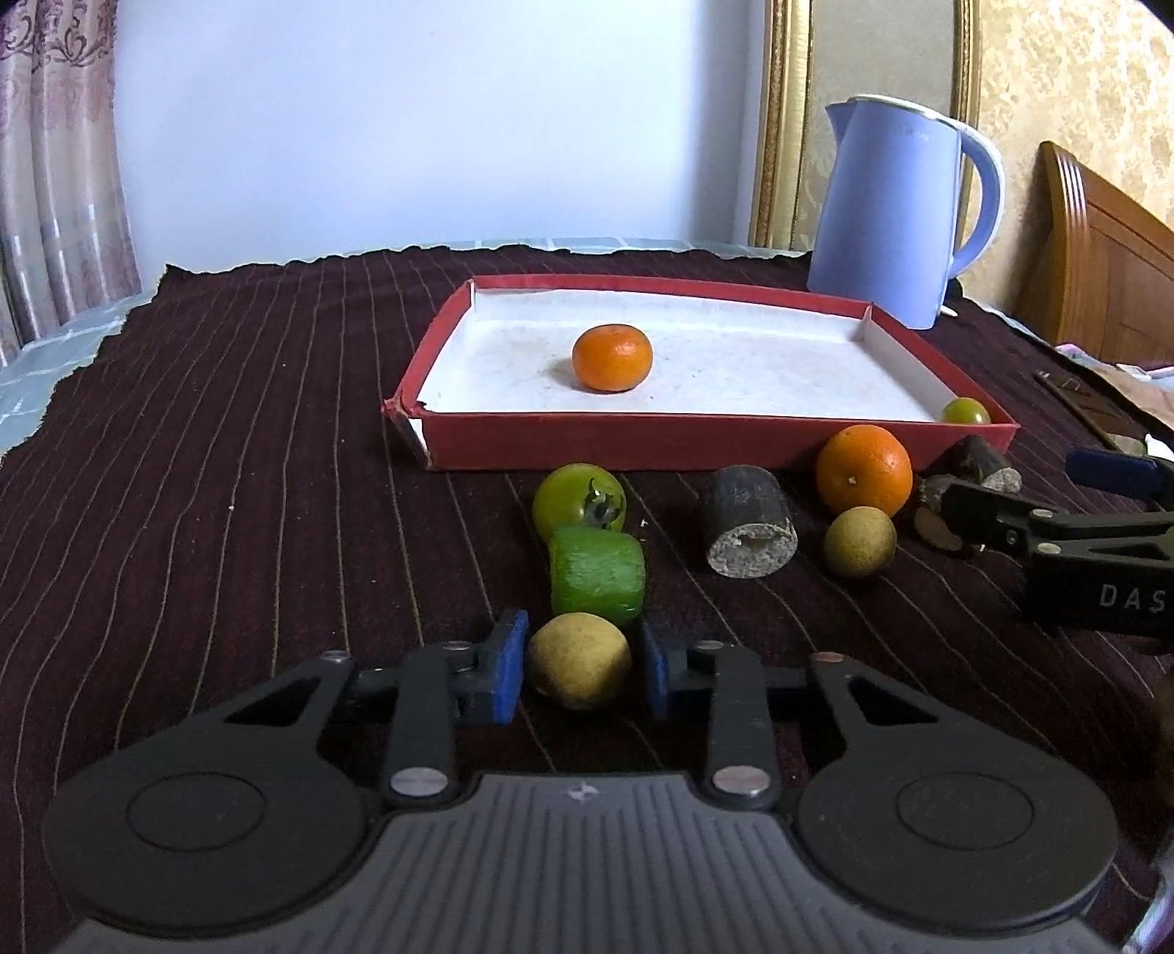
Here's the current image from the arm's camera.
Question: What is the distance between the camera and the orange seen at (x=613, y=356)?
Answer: Maybe 11.3 inches.

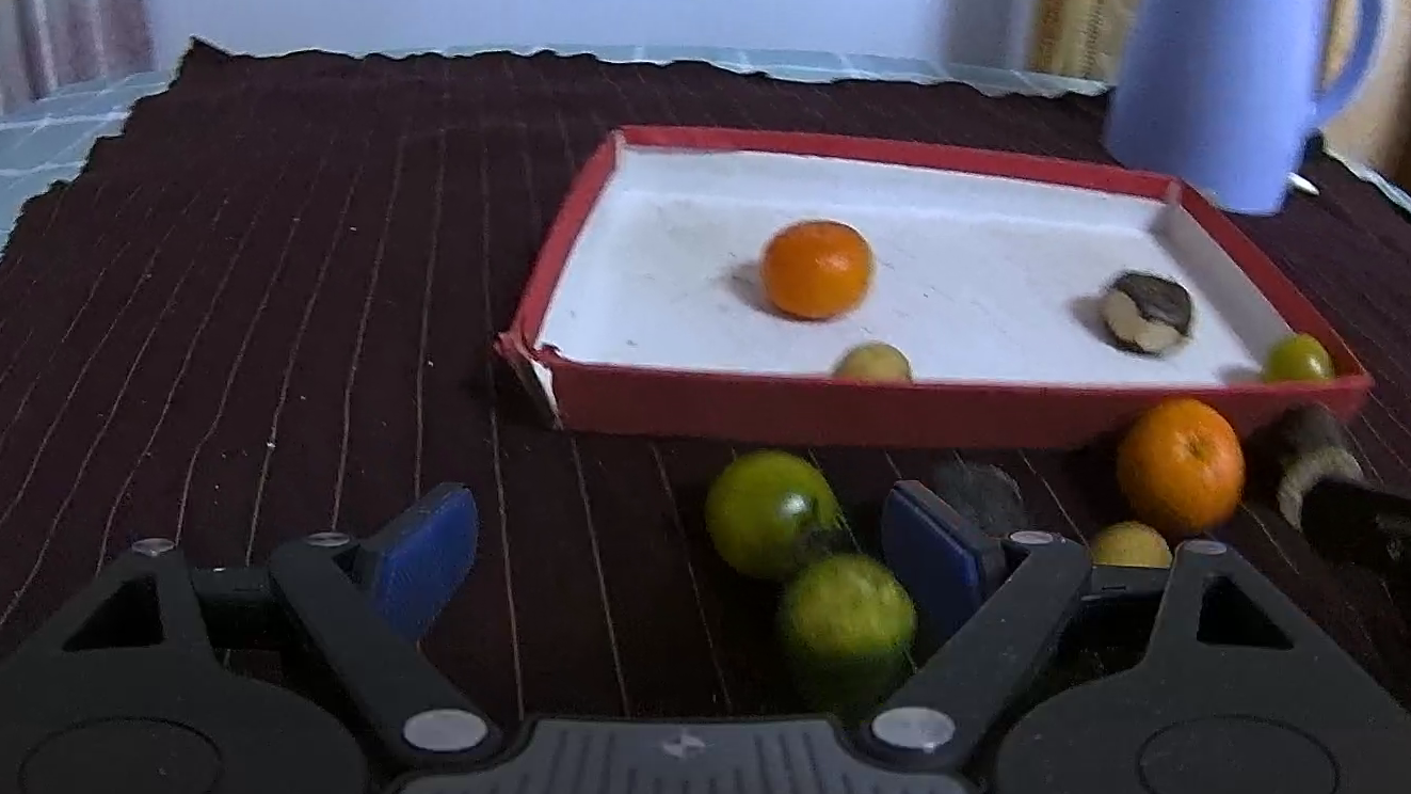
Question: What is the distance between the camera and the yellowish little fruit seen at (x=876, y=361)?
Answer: Maybe 9.7 inches.

